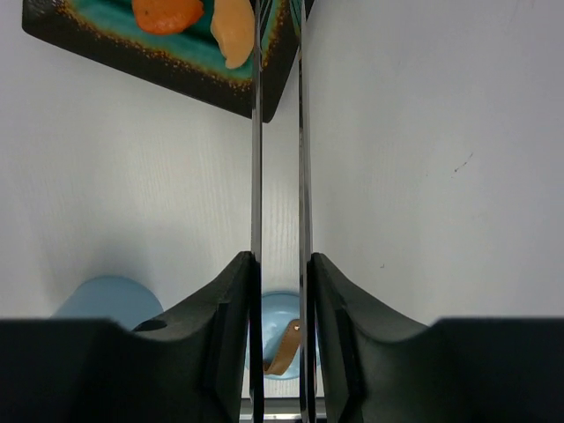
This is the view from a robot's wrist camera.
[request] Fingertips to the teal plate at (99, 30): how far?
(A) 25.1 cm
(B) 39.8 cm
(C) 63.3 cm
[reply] A
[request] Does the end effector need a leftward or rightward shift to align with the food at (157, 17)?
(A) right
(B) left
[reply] B
